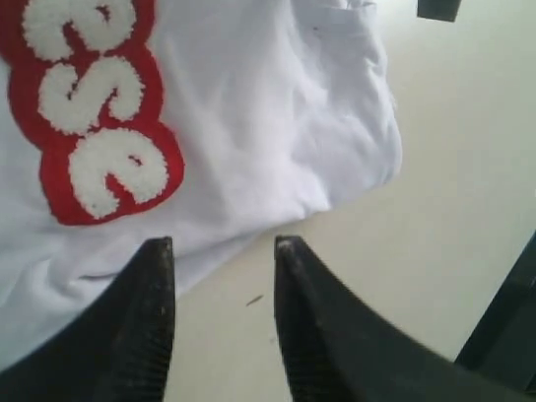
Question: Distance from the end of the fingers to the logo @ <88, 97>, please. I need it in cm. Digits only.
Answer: 12.3

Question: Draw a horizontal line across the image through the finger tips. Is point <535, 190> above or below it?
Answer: above

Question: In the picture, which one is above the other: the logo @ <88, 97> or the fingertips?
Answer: the logo @ <88, 97>

